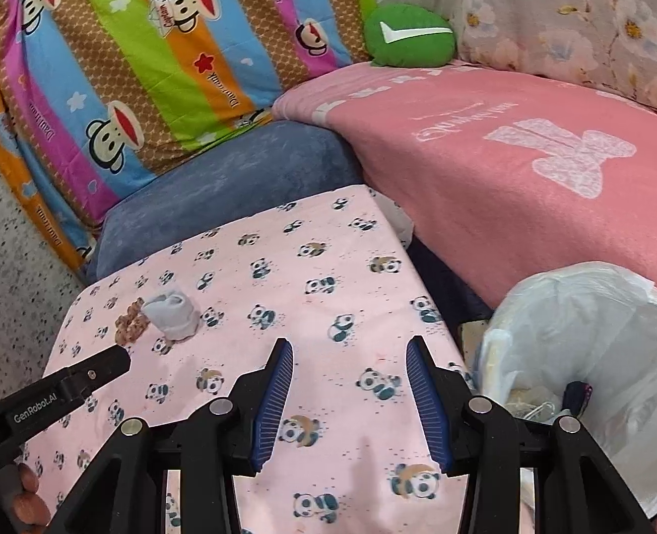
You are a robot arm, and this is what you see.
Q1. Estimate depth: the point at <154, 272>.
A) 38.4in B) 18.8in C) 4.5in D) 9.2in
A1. B

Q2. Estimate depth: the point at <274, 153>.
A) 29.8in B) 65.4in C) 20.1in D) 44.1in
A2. A

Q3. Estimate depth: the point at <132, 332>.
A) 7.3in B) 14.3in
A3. B

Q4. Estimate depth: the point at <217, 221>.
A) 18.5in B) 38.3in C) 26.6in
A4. C

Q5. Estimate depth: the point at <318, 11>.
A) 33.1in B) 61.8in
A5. A

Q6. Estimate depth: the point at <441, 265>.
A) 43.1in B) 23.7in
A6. B

